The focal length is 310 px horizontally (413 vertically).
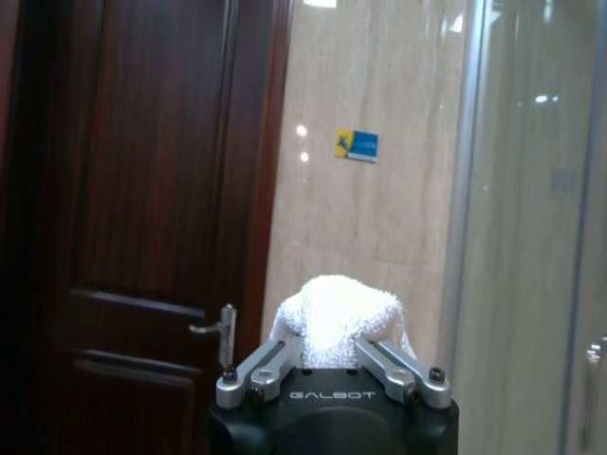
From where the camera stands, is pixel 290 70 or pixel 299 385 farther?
pixel 290 70

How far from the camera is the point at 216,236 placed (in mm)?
972

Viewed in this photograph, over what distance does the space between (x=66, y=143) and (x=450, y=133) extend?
3.875 ft

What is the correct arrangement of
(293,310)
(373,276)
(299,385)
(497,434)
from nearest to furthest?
(299,385)
(293,310)
(497,434)
(373,276)

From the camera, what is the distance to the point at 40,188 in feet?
3.144

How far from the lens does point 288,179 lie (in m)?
0.882

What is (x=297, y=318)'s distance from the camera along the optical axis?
18.7cm

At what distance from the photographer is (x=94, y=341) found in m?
0.968

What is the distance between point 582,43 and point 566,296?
0.347 m

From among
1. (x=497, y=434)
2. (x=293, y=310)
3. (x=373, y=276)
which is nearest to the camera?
(x=293, y=310)

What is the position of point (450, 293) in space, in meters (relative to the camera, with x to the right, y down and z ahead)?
(0.392, 0.124, 0.844)

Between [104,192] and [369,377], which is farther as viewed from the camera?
[104,192]

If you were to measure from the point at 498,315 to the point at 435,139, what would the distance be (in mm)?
396

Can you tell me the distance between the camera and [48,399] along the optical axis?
0.966 metres

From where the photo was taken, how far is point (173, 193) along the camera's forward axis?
97.6 cm

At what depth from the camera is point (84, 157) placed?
97.4 cm

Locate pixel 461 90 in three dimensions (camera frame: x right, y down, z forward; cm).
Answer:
(44.5, -30.9, 88.6)

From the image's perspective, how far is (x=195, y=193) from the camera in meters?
0.975

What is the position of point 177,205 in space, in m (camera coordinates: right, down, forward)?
(-0.410, -0.067, 0.975)

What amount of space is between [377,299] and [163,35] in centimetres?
107.3

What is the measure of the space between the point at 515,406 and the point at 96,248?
115.6 centimetres

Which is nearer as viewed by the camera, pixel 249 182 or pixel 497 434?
pixel 497 434

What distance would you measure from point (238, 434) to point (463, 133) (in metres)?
0.926
